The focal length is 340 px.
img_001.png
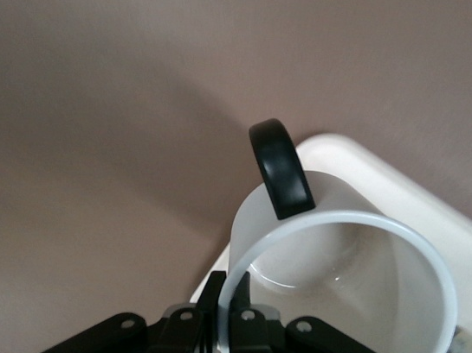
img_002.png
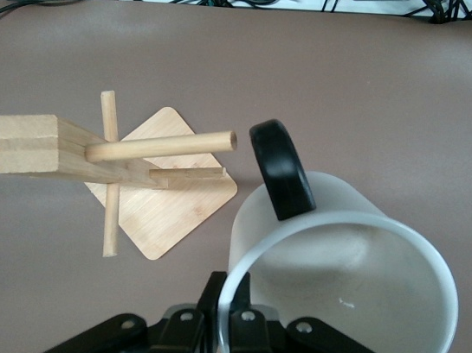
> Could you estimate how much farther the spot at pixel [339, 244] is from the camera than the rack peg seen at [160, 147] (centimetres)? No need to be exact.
5 cm
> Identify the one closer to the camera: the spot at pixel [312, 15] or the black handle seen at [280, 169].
the black handle seen at [280, 169]
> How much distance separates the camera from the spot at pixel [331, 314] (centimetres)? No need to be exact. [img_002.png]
20 cm
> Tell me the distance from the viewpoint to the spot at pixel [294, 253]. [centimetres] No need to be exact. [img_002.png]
22 cm
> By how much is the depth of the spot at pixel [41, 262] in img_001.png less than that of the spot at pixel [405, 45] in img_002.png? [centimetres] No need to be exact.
19 cm
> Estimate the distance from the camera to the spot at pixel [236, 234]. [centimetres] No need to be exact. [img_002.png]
16 cm
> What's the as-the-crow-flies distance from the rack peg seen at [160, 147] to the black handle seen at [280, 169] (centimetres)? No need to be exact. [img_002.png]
6 cm
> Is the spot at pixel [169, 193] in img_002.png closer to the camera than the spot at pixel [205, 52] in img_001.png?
no
